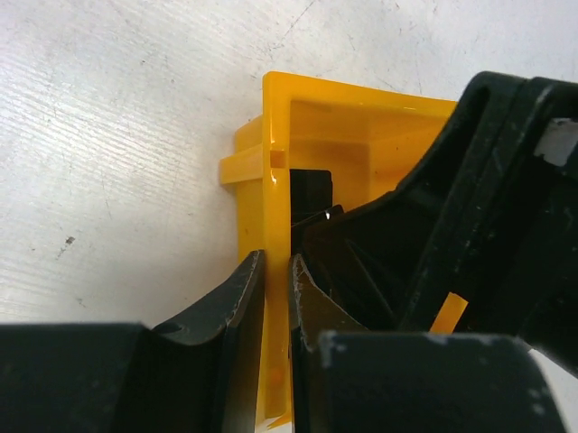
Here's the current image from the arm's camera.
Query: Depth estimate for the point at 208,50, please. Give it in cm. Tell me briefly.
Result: That's 20.3cm.
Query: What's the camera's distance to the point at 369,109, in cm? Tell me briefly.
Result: The point at 369,109 sits about 16.2cm away.
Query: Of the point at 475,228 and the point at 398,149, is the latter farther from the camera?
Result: yes
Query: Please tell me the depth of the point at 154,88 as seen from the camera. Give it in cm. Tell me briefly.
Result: 19.2cm.
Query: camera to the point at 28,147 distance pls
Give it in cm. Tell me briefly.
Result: The point at 28,147 sits about 16.9cm away.
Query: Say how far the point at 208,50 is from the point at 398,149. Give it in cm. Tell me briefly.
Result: My estimate is 12.9cm.
